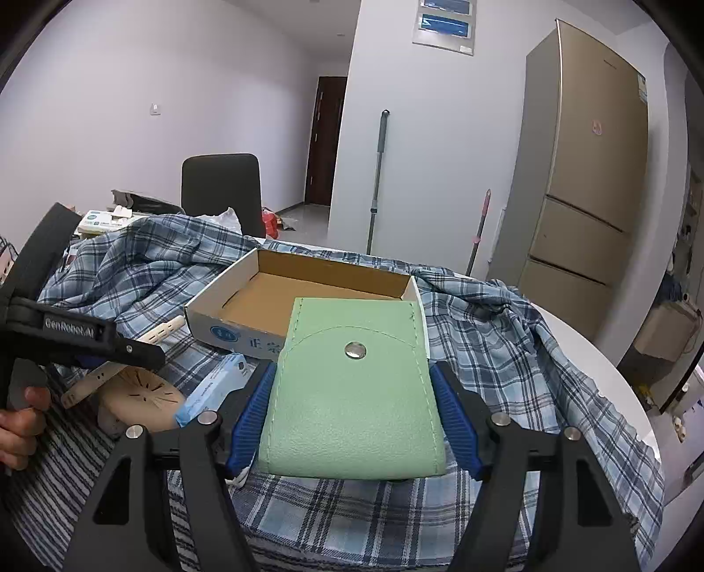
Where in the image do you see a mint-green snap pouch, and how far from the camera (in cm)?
(352, 391), 10.6 cm

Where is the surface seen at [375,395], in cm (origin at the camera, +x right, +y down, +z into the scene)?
(1.0, 4.1, 10.4)

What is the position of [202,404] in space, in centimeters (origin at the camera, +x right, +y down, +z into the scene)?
(-10.0, 7.4, 15.1)

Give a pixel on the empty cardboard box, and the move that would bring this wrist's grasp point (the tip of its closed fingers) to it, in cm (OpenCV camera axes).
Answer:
(308, 286), offset (-6.3, -4.7, 26.2)

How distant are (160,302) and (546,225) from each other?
1.14 metres

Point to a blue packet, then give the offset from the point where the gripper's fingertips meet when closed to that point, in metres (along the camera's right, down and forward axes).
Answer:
(215, 387), offset (-0.097, 0.030, 0.037)

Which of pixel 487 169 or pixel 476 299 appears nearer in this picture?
pixel 476 299

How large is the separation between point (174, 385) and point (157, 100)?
202.7 centimetres

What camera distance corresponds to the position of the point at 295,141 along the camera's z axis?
3319 millimetres

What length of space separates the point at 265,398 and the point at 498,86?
1.62 metres

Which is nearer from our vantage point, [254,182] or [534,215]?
[534,215]

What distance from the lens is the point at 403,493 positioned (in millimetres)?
153

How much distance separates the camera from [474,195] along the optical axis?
1.25 meters

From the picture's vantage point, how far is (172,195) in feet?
5.37

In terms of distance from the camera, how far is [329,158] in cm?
380.4

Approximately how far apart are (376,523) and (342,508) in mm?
26

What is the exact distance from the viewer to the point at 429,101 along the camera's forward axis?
3.581ft

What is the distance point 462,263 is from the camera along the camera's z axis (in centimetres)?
143.0

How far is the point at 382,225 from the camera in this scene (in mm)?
1448

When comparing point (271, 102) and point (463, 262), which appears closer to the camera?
point (463, 262)
